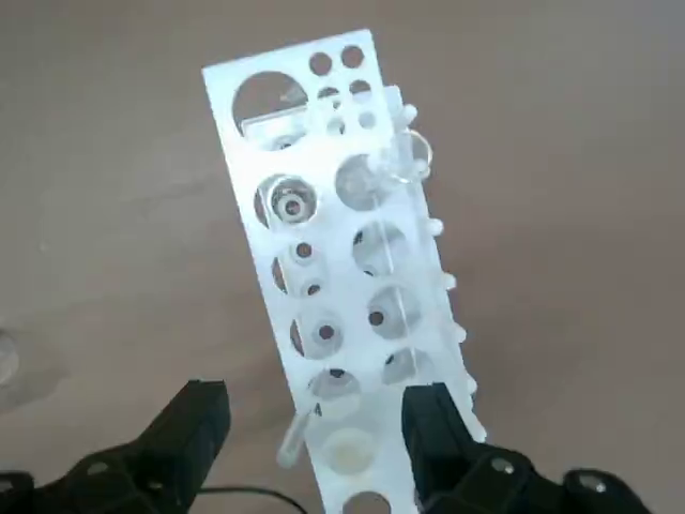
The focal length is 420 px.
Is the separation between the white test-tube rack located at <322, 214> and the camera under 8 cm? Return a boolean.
False
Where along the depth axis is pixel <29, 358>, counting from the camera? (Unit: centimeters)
26.2 cm
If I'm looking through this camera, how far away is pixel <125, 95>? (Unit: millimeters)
250 mm
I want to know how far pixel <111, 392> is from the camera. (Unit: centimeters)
26.8 cm
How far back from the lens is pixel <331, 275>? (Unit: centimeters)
17.1 cm
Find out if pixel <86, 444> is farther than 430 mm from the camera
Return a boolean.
False
